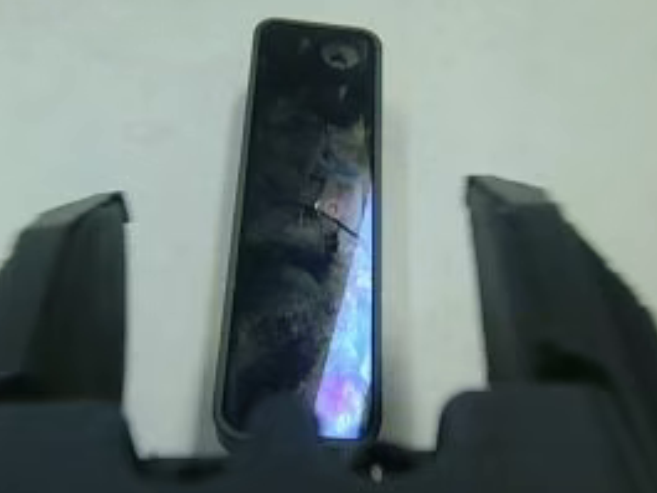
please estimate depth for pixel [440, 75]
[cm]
17.5 centimetres
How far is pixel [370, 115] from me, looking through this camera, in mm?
145 millimetres
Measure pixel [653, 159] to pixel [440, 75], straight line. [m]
0.053 metres
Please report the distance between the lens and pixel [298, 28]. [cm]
15.3 centimetres
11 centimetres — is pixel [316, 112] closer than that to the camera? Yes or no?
no
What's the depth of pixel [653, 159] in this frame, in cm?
17.3 centimetres
